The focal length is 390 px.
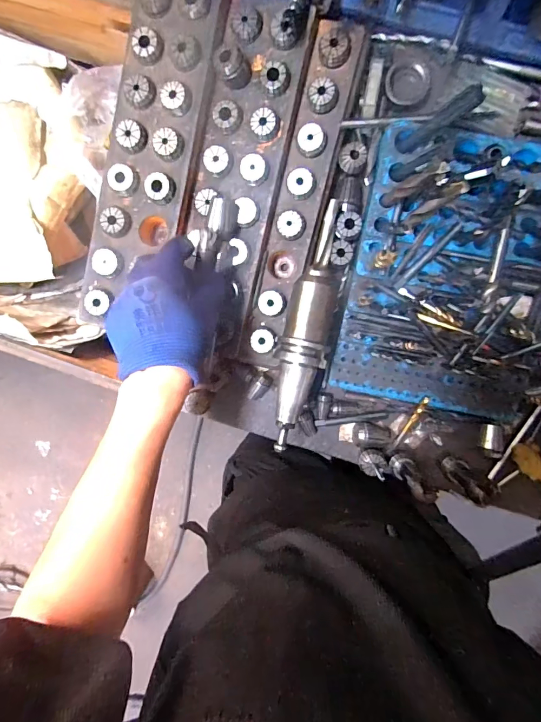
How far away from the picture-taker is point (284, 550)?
37.0 cm

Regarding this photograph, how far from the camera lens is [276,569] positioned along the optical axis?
1.143 feet

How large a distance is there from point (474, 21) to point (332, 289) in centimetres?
30.5

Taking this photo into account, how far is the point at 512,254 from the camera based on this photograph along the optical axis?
1.389 ft

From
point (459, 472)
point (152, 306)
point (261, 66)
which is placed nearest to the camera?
point (152, 306)

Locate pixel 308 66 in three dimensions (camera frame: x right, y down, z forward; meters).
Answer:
(0.040, -0.313, 0.413)

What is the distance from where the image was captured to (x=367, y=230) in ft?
1.42

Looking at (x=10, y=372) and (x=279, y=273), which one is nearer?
(x=279, y=273)

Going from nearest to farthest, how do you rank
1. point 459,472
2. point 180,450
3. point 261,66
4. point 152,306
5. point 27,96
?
1. point 152,306
2. point 261,66
3. point 459,472
4. point 27,96
5. point 180,450

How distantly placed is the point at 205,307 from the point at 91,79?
560 millimetres

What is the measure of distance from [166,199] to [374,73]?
0.26 metres

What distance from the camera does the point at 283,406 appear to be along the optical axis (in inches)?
17.08

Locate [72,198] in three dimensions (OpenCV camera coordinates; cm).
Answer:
(-36.1, -29.6, 70.9)

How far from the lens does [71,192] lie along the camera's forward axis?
70.8 centimetres

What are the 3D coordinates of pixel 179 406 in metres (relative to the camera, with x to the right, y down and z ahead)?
(-0.080, 0.040, 0.342)

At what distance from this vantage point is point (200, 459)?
1350 mm

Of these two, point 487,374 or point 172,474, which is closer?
point 487,374

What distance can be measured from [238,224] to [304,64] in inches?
6.91

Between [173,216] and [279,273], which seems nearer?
[173,216]

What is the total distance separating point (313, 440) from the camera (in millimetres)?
508

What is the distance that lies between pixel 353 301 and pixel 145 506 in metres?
0.30

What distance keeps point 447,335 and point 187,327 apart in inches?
11.63

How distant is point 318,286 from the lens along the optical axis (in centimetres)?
42.3
